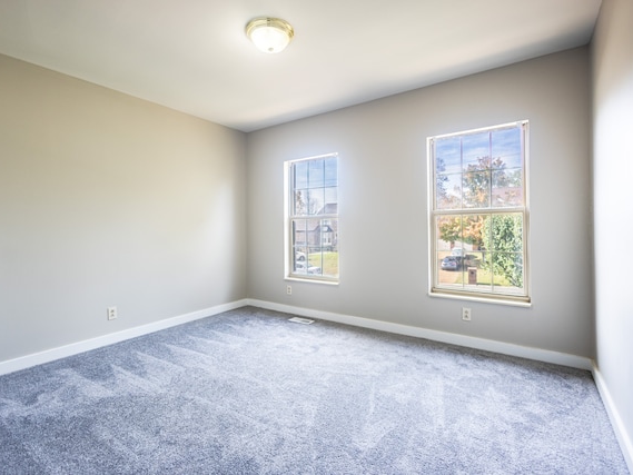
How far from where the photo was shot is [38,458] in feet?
5.57

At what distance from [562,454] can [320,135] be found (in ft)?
12.1

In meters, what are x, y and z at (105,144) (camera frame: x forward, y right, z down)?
(3.37, -2.15, -0.95)

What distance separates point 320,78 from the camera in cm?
326

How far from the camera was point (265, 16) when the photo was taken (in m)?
2.29

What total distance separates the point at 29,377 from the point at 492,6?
171 inches

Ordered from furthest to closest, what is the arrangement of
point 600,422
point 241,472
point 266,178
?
point 266,178
point 600,422
point 241,472

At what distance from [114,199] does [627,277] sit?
4121 mm

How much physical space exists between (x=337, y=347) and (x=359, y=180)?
1.89m

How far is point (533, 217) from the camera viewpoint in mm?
2953

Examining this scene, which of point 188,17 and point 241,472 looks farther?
point 188,17

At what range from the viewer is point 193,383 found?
2544mm

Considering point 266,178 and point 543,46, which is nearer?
point 543,46

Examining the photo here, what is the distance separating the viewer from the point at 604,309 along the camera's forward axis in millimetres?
2335

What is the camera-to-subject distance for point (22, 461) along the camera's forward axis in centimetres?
168

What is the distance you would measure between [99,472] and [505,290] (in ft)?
10.8

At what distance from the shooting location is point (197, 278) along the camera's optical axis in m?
4.29

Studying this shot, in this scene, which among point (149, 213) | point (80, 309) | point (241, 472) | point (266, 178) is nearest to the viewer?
point (241, 472)

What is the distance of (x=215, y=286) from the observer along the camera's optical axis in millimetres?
4533

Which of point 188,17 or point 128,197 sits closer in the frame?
point 188,17

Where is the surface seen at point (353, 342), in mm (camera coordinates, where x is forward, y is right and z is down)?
(3440, 372, 1067)

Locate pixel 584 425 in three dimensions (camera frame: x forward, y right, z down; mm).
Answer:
(2019, 1578, 1108)

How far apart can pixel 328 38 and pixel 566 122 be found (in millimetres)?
2055
